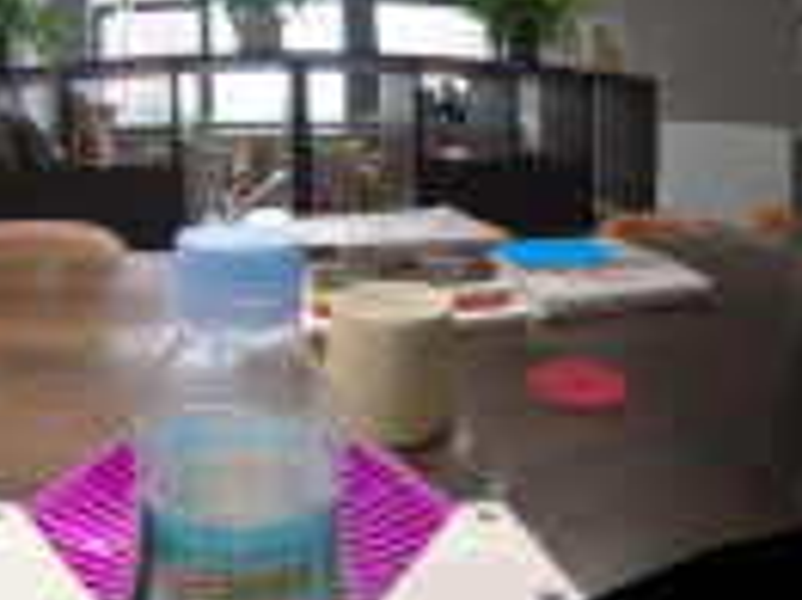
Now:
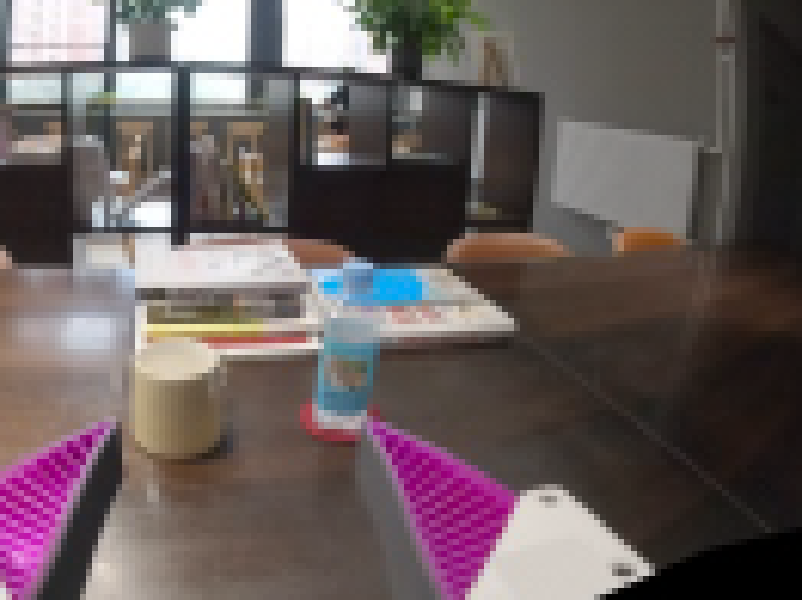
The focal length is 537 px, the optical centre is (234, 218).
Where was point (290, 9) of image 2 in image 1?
[384, 26]
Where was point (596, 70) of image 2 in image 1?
[691, 65]
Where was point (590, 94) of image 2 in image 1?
[688, 91]
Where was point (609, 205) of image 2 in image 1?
[713, 205]
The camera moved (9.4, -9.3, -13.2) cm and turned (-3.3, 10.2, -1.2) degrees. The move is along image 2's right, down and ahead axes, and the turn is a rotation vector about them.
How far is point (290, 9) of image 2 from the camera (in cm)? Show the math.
Same point in image 1: (384, 26)
Lens distortion: too large to triangulate
Estimated depth ≈ 632.7 cm
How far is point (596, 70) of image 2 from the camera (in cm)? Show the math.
Same point in image 1: (691, 65)
Lens distortion: too large to triangulate
Estimated depth ≈ 339.9 cm
